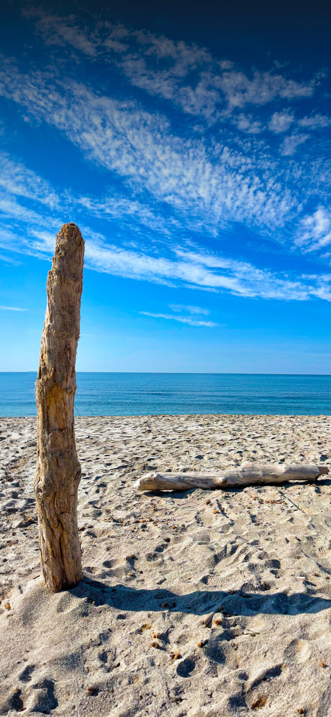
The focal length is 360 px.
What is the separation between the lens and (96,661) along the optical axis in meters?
3.21

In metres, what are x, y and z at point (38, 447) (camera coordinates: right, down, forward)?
(-1.43, 1.00, 4.05)

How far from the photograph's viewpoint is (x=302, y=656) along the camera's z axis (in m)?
3.07

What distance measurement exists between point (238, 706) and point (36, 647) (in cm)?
187

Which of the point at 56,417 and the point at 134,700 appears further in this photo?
the point at 56,417

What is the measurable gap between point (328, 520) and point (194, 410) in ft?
87.0

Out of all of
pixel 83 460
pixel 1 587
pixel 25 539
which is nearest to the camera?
pixel 1 587

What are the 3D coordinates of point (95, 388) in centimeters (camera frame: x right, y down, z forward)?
(-1270, 548, 6494)

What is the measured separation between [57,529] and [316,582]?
2.98 metres

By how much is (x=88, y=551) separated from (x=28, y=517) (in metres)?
1.91

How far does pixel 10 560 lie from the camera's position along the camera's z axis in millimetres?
5035

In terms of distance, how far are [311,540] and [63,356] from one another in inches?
167

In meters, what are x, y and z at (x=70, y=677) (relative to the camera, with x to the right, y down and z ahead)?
(-0.81, 2.71, 3.07)

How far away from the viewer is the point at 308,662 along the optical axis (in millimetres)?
3002

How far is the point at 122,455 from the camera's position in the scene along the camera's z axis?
1058cm

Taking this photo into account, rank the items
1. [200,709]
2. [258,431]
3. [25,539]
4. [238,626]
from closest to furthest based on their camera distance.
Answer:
[200,709], [238,626], [25,539], [258,431]

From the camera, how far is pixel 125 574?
14.9 feet

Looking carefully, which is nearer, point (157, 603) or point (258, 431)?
point (157, 603)

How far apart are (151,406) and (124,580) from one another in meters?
31.8

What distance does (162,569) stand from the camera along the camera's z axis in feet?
15.2

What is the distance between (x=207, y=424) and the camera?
17.2m

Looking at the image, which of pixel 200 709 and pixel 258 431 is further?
pixel 258 431

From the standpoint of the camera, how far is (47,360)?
3.86 metres
